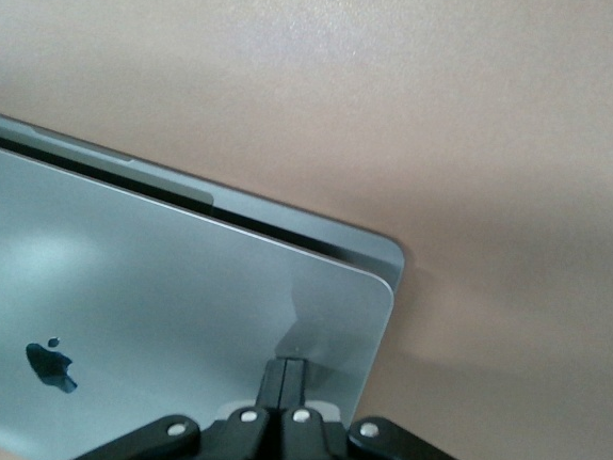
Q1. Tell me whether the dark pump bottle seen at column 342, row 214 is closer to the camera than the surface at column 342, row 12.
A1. Not found

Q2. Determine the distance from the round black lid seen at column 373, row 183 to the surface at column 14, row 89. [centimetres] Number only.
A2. No round black lid visible

Q3. hey which is further back, the lid seen at column 152, row 298 or the surface at column 400, row 160
A3. lid seen at column 152, row 298

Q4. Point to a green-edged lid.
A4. Not in this picture

